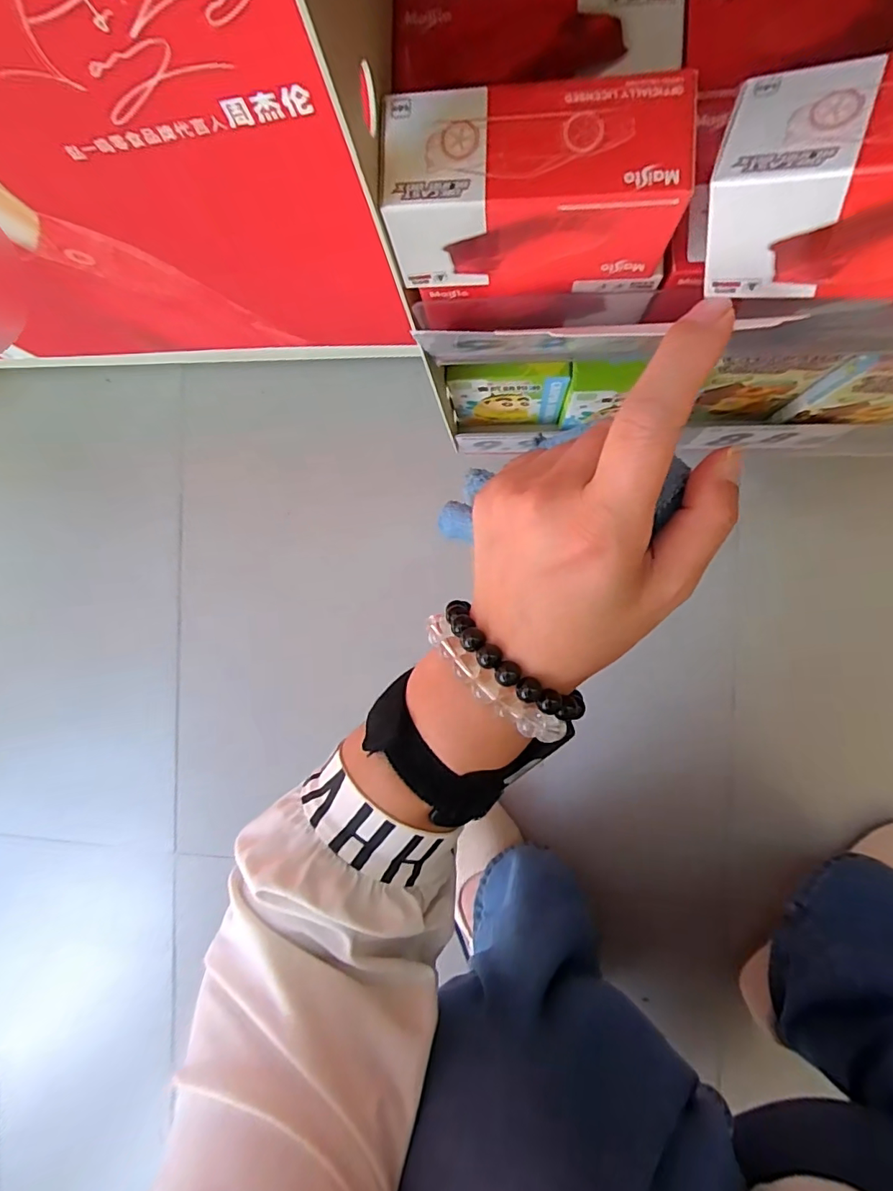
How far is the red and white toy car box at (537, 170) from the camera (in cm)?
16.2
